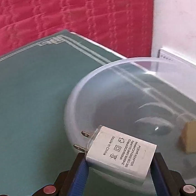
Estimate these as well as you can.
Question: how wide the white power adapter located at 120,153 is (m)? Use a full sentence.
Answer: The breadth of the white power adapter located at 120,153 is about 0.029 meters.

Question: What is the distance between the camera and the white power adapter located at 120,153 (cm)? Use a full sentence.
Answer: The range from the camera to the white power adapter located at 120,153 is 10.7 centimeters.

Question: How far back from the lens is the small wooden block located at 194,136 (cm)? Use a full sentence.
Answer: The camera is separated from the small wooden block located at 194,136 by 18.4 centimeters.

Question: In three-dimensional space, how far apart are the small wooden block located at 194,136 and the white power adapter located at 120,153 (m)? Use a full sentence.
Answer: Taking depth into account, the small wooden block located at 194,136 and the white power adapter located at 120,153 are 0.115 meters apart.

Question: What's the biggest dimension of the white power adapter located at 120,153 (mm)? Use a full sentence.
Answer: The true length of the white power adapter located at 120,153, not its pixel size, is 43 millimeters.

